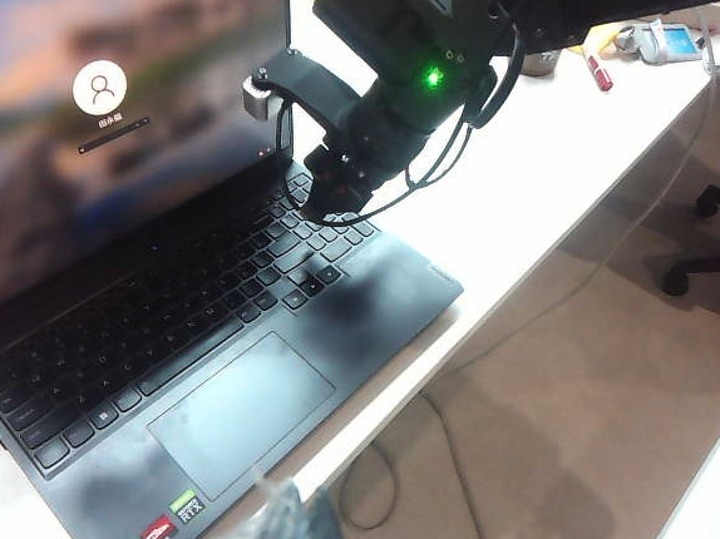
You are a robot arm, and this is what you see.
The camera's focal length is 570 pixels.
Could you figure out which of point (x=548, y=366) and point (x=117, y=47) is farther away?
Answer: point (x=548, y=366)
So how far away from us is point (x=33, y=306) in this picture?
Answer: 18.1 in
What distance is point (x=580, y=287) from the camera at?
Answer: 62.9 in
Point (x=413, y=471) is how far from the camera?
Answer: 47.7 in
Tell me how far into the scene point (x=49, y=401) sits, measured from the camera.
Answer: 16.4 in
In the actual world, point (x=49, y=401) is how far from point (x=413, y=471)?
Answer: 36.5 in
What's the camera depth reading for point (x=284, y=426)?
Answer: 16.6 in
